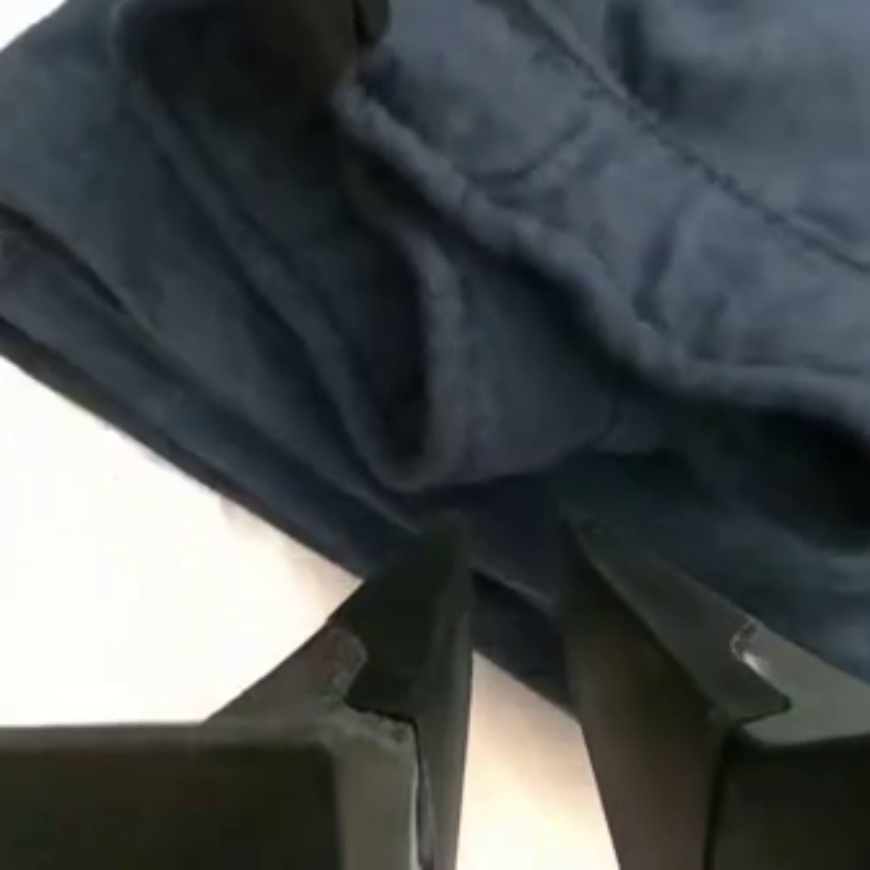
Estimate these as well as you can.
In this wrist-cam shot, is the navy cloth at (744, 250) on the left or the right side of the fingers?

right

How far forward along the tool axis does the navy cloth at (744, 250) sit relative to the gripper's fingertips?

around 1.7 cm

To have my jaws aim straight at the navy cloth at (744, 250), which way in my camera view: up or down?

up

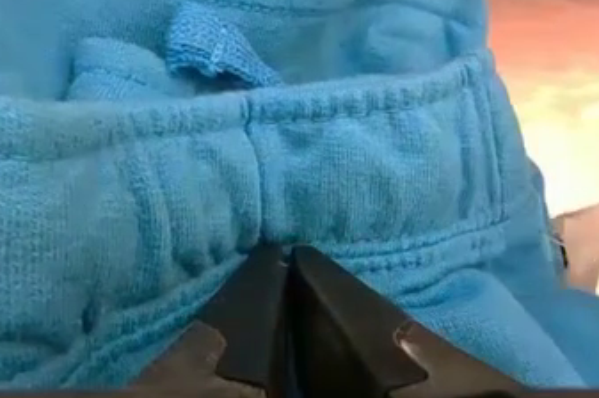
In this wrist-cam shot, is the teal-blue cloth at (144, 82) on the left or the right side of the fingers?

left

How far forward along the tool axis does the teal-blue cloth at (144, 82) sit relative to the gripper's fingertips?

around 0.6 cm

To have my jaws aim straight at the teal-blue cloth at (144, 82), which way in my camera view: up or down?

up

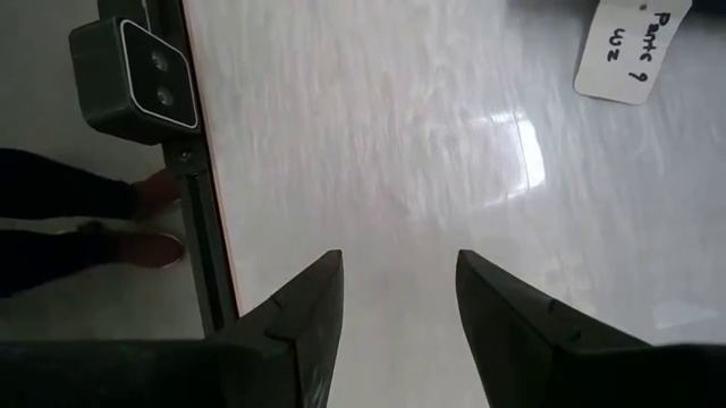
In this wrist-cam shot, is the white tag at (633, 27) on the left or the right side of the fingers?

right

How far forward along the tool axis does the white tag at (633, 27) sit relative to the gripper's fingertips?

around 11.1 cm

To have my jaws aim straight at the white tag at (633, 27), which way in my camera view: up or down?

up

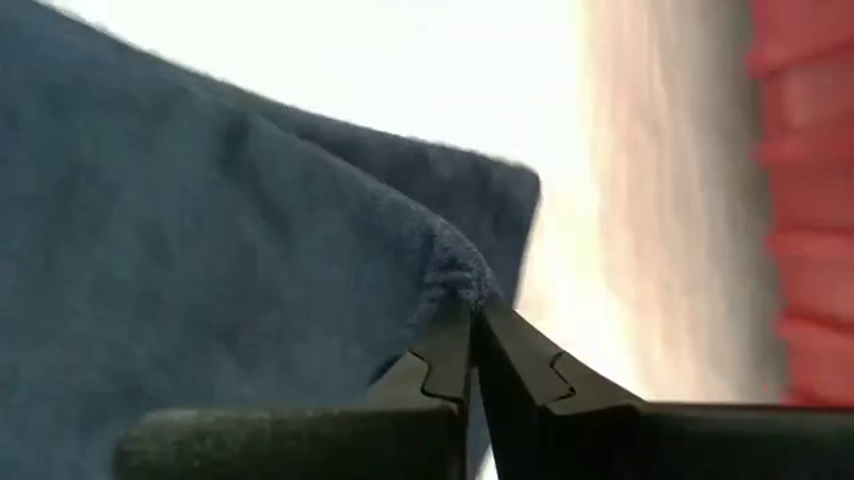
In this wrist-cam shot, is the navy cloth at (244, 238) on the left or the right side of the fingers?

left

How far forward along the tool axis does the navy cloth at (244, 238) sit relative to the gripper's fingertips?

around 3.3 cm

